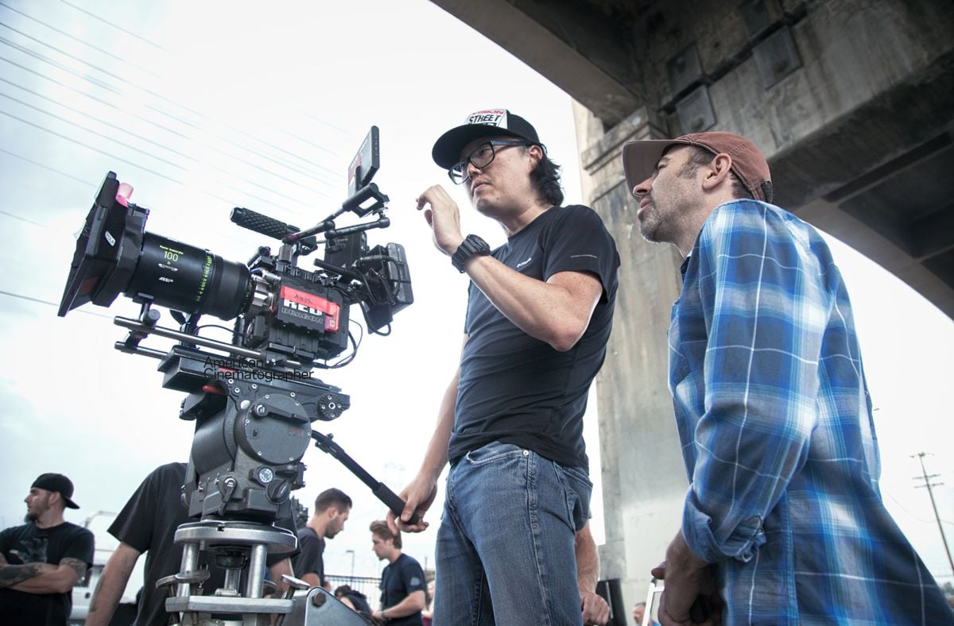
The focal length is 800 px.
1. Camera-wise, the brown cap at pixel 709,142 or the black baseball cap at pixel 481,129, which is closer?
the brown cap
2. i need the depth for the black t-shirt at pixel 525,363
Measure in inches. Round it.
about 63 inches
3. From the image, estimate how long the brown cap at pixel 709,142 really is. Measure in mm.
about 266 millimeters
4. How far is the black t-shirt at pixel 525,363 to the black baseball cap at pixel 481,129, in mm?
about 637 millimeters
